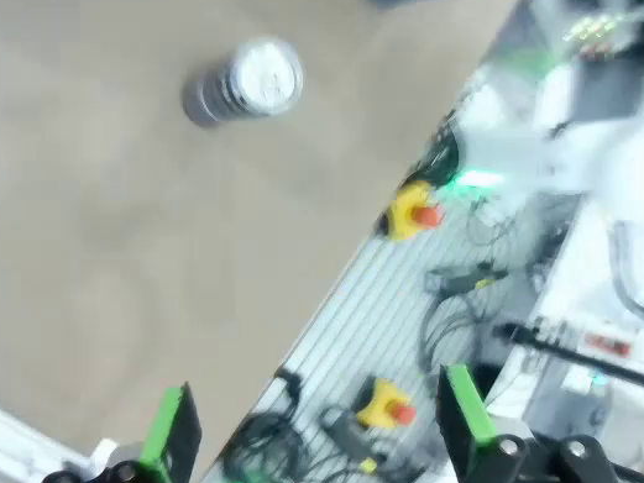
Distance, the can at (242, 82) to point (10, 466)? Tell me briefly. It comes to 431 mm.
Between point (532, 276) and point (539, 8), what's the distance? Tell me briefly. I'd say 2000 mm.
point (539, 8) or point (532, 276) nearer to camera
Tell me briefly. Point (532, 276) is closer to the camera.
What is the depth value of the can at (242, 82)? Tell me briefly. About 310 mm from the camera.
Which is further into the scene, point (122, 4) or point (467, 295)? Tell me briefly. Point (467, 295) is deeper.
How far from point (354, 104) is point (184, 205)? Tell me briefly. Roughly 240 mm.
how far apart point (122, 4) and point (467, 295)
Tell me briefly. Straight line: 829 mm.
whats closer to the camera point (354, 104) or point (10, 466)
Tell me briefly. That's point (10, 466).
